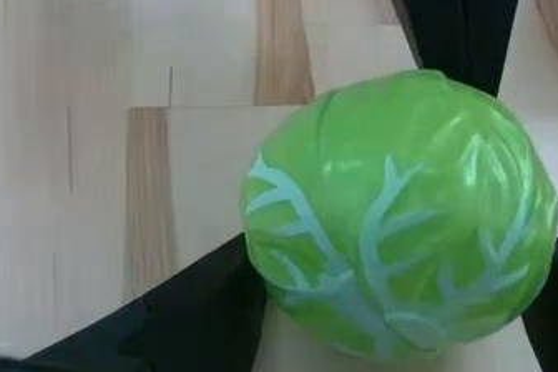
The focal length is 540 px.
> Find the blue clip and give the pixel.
no blue clip in view
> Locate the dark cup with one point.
not found
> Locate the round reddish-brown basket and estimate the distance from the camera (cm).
round reddish-brown basket not visible
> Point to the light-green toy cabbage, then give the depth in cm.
(401, 239), 7 centimetres
